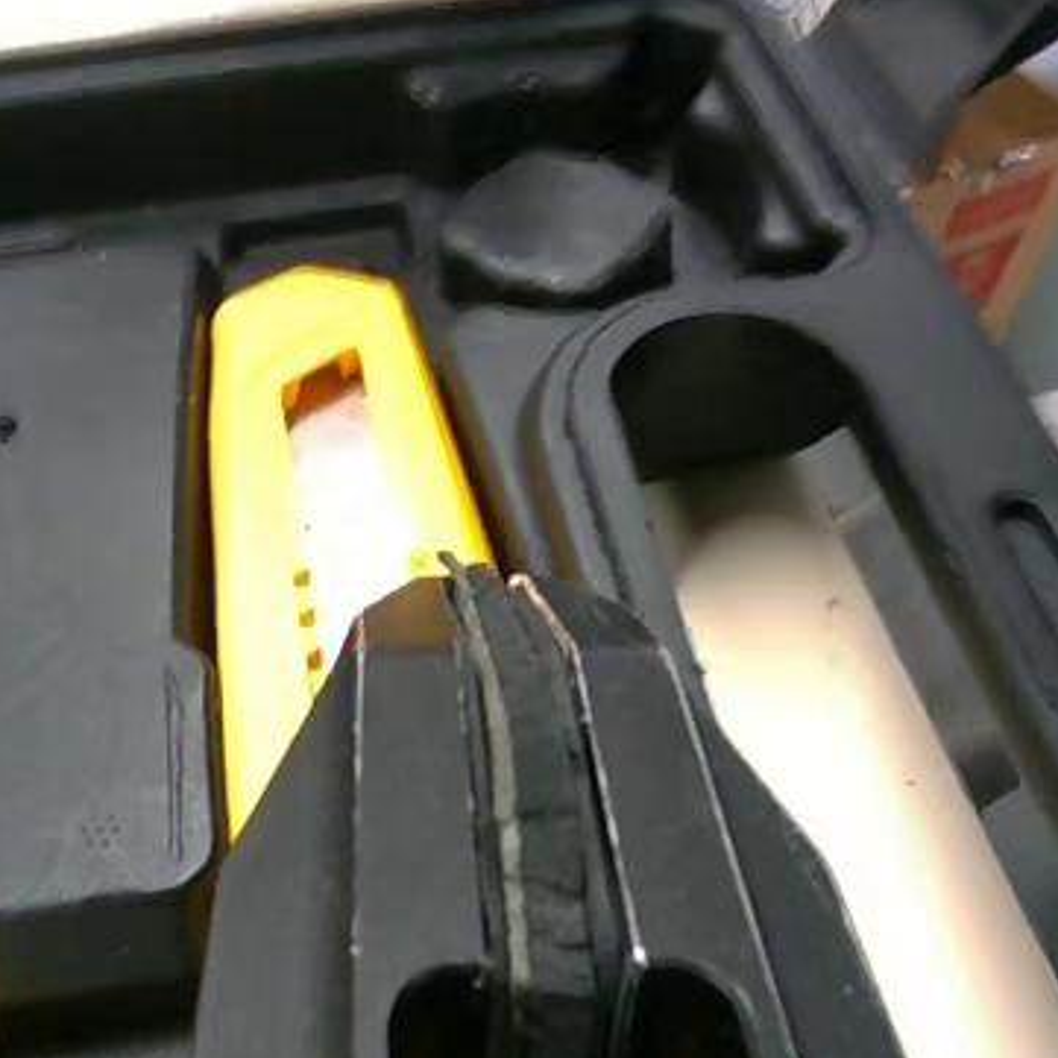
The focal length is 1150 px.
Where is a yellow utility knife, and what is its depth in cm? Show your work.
Pixel: (353, 467)
Edge pixels: (214, 552), (486, 542)
Size in pixels = √((486 − 214)² + (552 − 542)²) = 272 px
Real size ≈ 2.8 cm
Depth = focal length × real size / size in pixels = 1150 × 2.8 / 272 = 11.8 cm
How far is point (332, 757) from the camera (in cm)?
6.9
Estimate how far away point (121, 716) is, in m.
0.10
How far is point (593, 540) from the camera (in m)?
0.11
